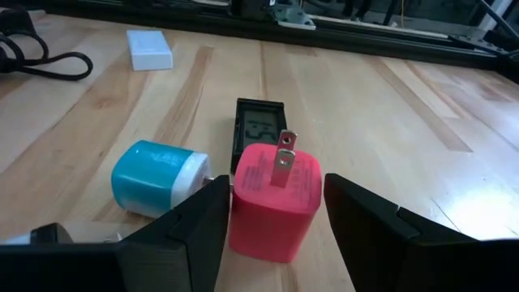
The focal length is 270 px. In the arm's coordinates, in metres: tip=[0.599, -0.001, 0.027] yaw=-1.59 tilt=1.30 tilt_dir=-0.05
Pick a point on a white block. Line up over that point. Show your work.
White block: pixel (150, 49)
Going straight down, the gripper lands at: (284, 189)
Offset right in the picture ≈ -0.109 m
Offset up in the picture ≈ 0.164 m
Picture right, in the arm's axes = (cos(yaw), sin(yaw)) = (cos(-1.59), sin(-1.59)) = (-0.019, -1.000)
Picture up, in the arm's axes = (-sin(yaw), cos(yaw)) = (1.000, -0.019)
Move = offset right · picture right + offset up · picture up = -0.109 · (-0.019, -1.000) + 0.164 · (1.000, -0.019) = (0.166, 0.106) m
New position = tip + move = (0.599, -0.001) + (0.166, 0.106) = (0.765, 0.105) m
Length of the move = √(0.166² + 0.106²) = 0.197 m
Already lined up (within 0.02 m)? 0.197 ≥ 0.02, so no
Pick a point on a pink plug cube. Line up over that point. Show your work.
Pink plug cube: pixel (274, 201)
Going straight down, the gripper lands at: (284, 189)
Offset right in the picture ≈ -0.006 m
Offset up in the picture ≈ -0.012 m
Picture right, in the arm's axes = (cos(yaw), sin(yaw)) = (cos(-1.59), sin(-1.59)) = (-0.019, -1.000)
Picture up, in the arm's axes = (-sin(yaw), cos(yaw)) = (1.000, -0.019)
Move = offset right · picture right + offset up · picture up = -0.006 · (-0.019, -1.000) + (-0.012) · (1.000, -0.019) = (-0.012, 0.006) m
New position = tip + move = (0.599, -0.001) + (-0.012, 0.006) = (0.587, 0.005) m
Length of the move = √((-0.012)² + 0.006²) = 0.013 m
Already lined up (within 0.02 m)? 0.013 < 0.02, so yes
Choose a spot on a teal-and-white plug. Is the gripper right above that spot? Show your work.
Teal-and-white plug: pixel (158, 178)
Going straight down, the gripper lands at: (284, 189)
Offset right in the picture ≈ -0.052 m
Offset up in the picture ≈ 0.002 m
Picture right, in the arm's axes = (cos(yaw), sin(yaw)) = (cos(-1.59), sin(-1.59)) = (-0.019, -1.000)
Picture up, in the arm's axes = (-sin(yaw), cos(yaw)) = (1.000, -0.019)
Move = offset right · picture right + offset up · picture up = -0.052 · (-0.019, -1.000) + 0.002 · (1.000, -0.019) = (0.003, 0.052) m
New position = tip + move = (0.599, -0.001) + (0.003, 0.052) = (0.602, 0.051) m
Length of the move = √(0.003² + 0.052²) = 0.052 m
Lined up (within 0.02 m)? 0.052 ≥ 0.02, so no
